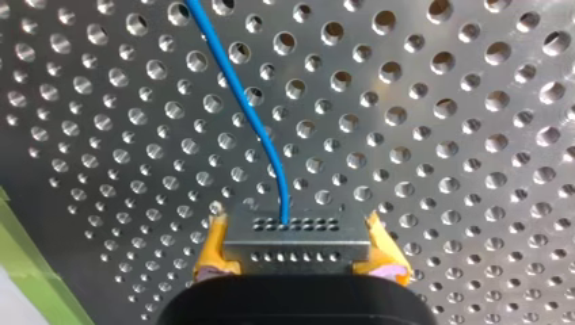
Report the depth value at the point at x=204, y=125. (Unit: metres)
0.200
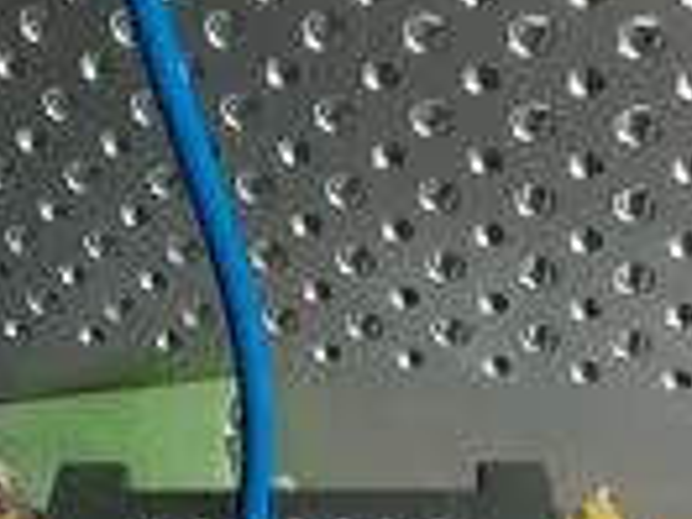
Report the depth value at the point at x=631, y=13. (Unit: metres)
0.293
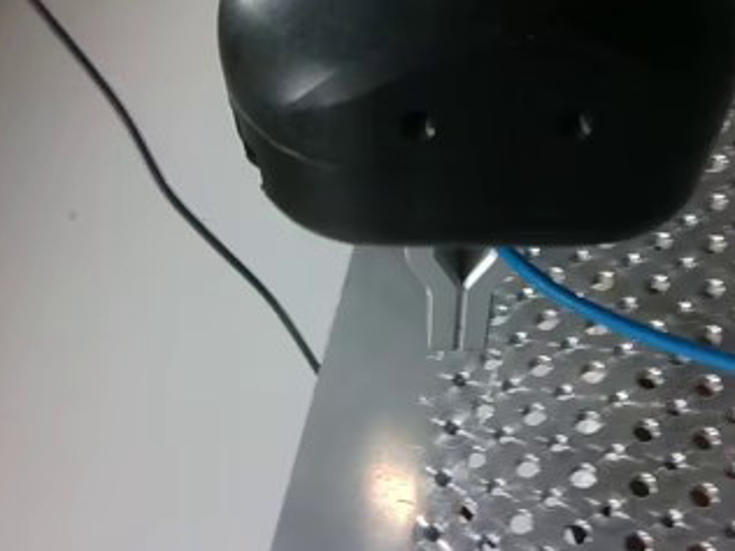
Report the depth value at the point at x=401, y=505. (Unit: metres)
0.265
